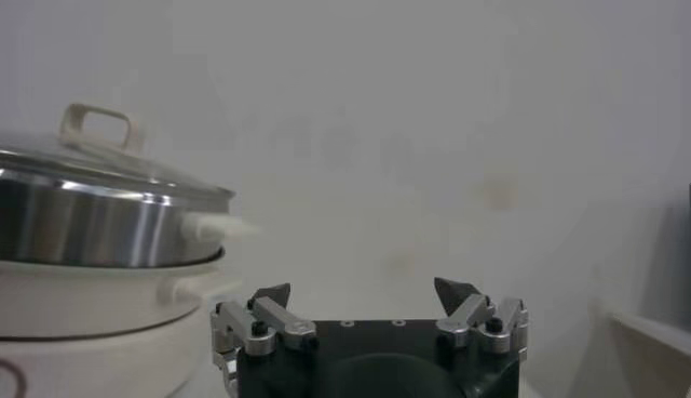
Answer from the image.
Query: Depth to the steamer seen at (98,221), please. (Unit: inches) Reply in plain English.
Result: The camera is separated from the steamer seen at (98,221) by 10.8 inches.
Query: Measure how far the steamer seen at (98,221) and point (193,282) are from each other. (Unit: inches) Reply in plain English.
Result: From the steamer seen at (98,221) to point (193,282) it is 3.8 inches.
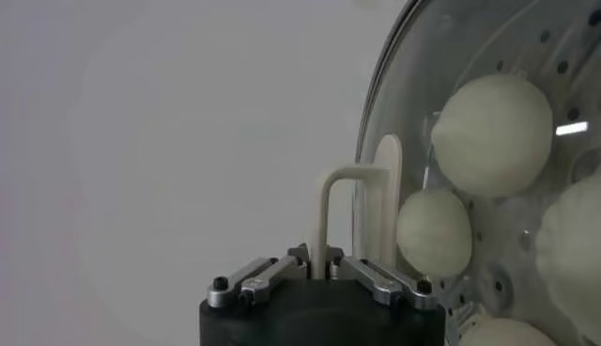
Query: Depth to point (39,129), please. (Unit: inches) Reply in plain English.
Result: The camera is separated from point (39,129) by 17.0 inches.
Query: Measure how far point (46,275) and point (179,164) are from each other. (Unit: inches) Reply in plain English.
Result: From point (46,275) to point (179,164) it is 9.2 inches.
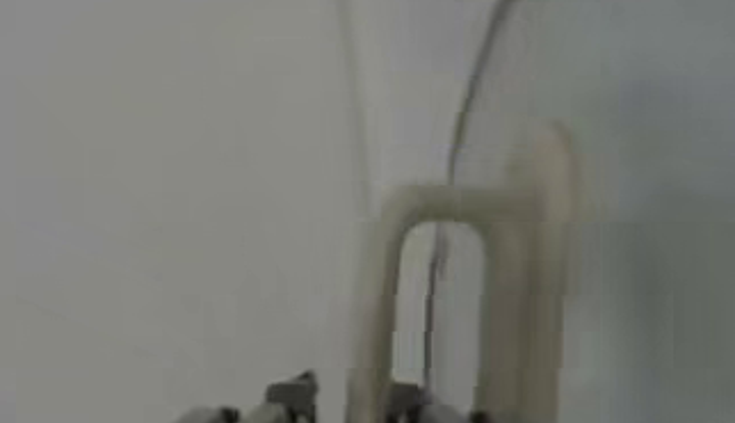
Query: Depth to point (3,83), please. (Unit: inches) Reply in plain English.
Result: The camera is separated from point (3,83) by 19.8 inches.
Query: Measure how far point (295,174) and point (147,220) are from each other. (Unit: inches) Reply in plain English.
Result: From point (295,174) to point (147,220) it is 4.4 inches.
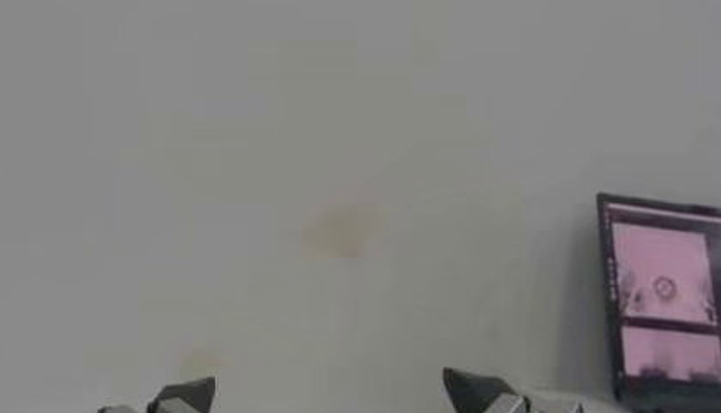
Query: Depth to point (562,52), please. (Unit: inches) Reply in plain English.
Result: The camera is separated from point (562,52) by 32.3 inches.
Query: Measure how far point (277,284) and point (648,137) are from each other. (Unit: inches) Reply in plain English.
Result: From point (277,284) to point (648,137) it is 22.3 inches.
